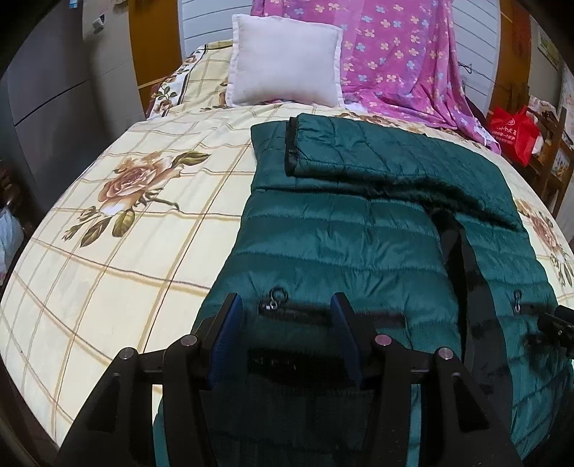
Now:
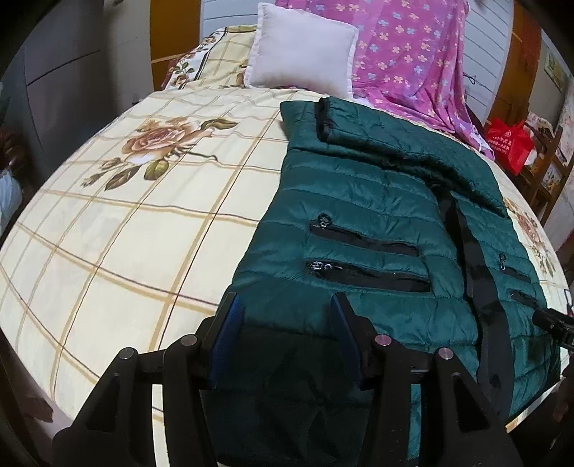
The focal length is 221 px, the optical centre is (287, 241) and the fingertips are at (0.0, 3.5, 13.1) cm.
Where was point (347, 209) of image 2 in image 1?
[312, 273]
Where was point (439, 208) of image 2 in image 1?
[440, 244]
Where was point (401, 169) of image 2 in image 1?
[392, 196]
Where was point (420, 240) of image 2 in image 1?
[409, 304]
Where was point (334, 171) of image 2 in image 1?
[301, 217]
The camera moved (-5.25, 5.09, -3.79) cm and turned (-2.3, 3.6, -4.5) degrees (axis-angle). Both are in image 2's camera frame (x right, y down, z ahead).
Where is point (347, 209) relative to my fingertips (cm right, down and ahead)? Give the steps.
Match in image 1: (312, 273)
Lens distortion: small
With the camera's turn undone = (312, 273) rotated by (2.3, -3.6, 4.5) degrees = (296, 265)
Disparity in y = 265 - 209 = 56 px
Pixels from centre = 265 - 241 = 24 px
Depth = (focal length × move down - pixels from centre × move ahead) / disparity = (221 × 5.09 - 24 × (-3.79)) / 56 = (1124.89 - (-90.96)) / 56 = 1215.85 / 56 = 21.7 cm
Right of the camera ≈ 6.1 cm
Down from the camera ≈ -3.1 cm
Offset = (right, down, depth) - fingertips = (6.1, -3.1, 21.7) - (0.0, 3.5, 13.1) = (6.1, -6.6, 8.6) cm
If I closed now, would that point be between the fingertips? no
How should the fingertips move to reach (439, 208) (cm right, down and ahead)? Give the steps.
Match in image 1: (440, 244)
Lens distortion: too large to triangulate
Depth ≈ 24.1 cm
Right of the camera ≈ 20.3 cm
Down from the camera ≈ -4.3 cm
Offset = (right, down, depth) - fingertips = (20.3, -4.3, 24.1) - (0.0, 3.5, 13.1) = (20.3, -7.8, 11.0) cm
If I closed now, would that point be between the fingertips? no
